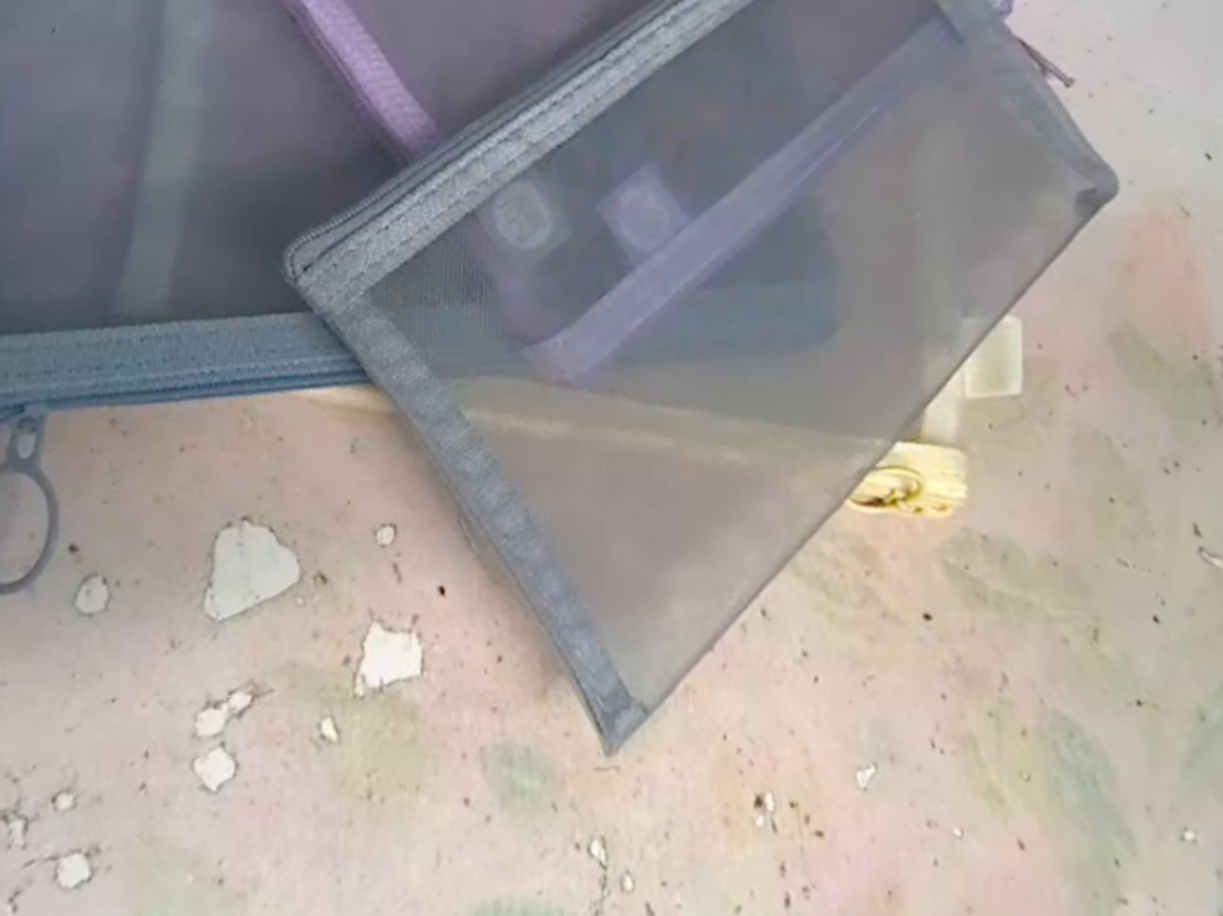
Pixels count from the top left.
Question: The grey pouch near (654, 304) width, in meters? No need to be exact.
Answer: 0.12

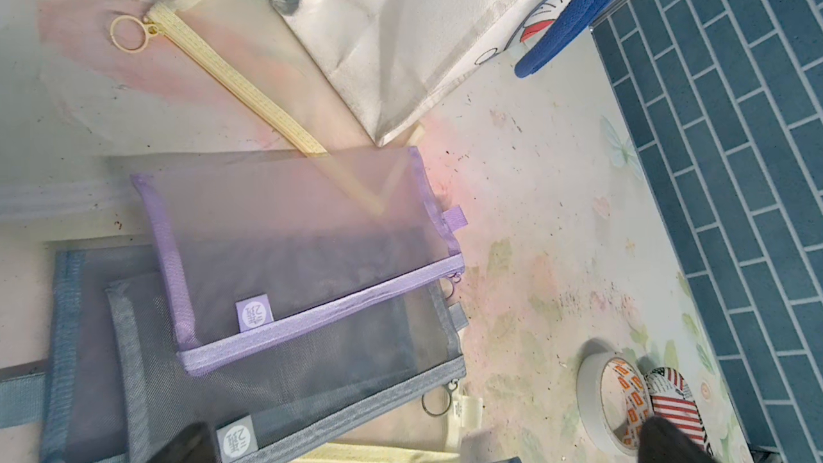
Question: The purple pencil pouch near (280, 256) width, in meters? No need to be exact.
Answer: 0.12

